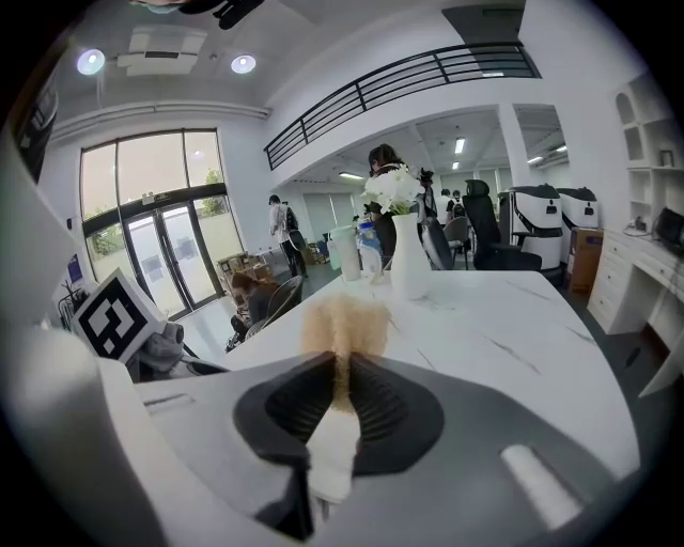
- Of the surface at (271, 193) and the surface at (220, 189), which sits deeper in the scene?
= surface at (271, 193)
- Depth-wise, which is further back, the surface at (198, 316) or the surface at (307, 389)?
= surface at (198, 316)
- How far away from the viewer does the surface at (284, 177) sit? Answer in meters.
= 3.70
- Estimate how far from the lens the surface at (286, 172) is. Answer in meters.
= 3.60
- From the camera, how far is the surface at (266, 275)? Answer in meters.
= 3.48
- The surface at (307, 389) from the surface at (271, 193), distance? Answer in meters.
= 5.11
